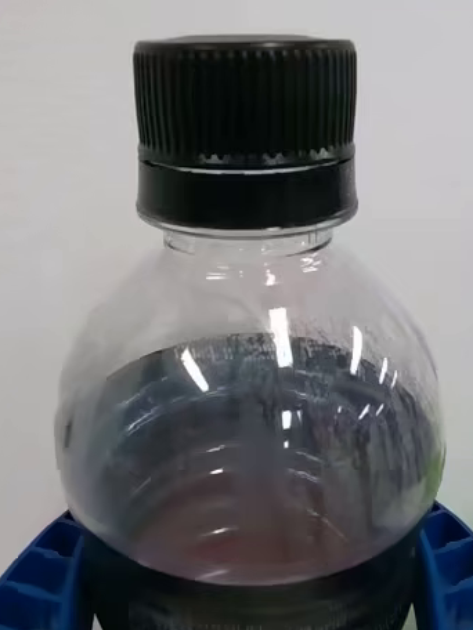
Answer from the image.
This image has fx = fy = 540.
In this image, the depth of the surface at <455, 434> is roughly 0.35m.
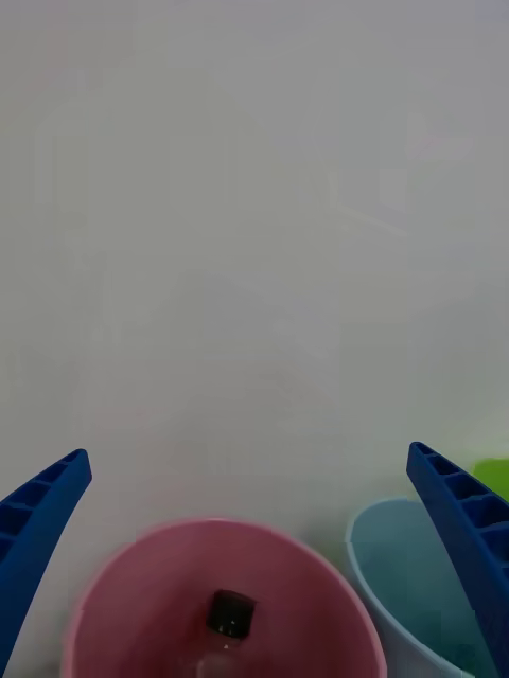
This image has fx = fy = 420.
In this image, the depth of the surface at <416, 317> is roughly 0.38m.
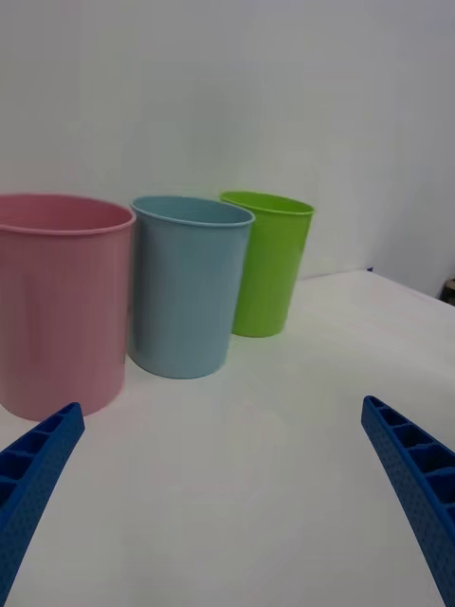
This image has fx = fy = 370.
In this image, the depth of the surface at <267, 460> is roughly 0.40m.
